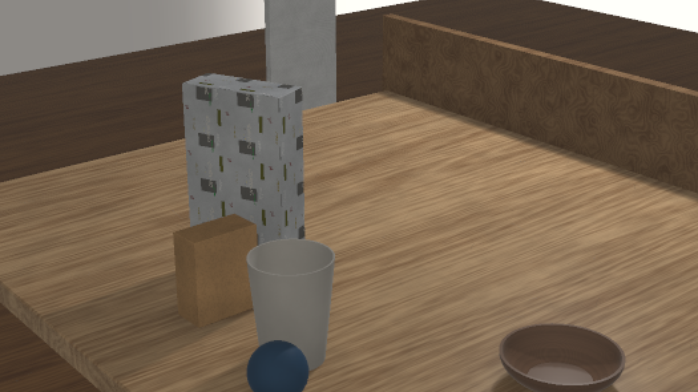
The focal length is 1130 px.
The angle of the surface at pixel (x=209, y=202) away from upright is 0 degrees.
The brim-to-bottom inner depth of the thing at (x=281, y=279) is 4.1in.
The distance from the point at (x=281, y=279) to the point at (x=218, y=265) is 5.7in.
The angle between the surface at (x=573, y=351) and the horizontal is 37 degrees.
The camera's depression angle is 22 degrees.
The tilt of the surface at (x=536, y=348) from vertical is 51 degrees.
